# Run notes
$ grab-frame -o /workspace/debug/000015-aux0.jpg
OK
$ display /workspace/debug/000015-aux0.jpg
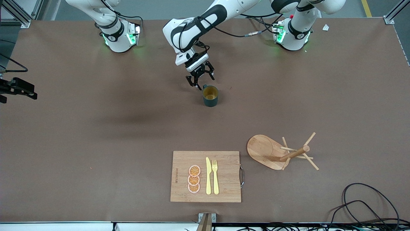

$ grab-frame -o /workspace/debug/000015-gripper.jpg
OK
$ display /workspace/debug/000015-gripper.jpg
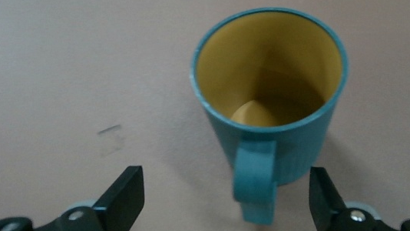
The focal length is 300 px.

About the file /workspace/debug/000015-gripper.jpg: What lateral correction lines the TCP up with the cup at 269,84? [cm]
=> 3.0 centimeters to the right.
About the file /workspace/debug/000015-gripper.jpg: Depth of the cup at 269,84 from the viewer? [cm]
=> About 24.0 centimeters.
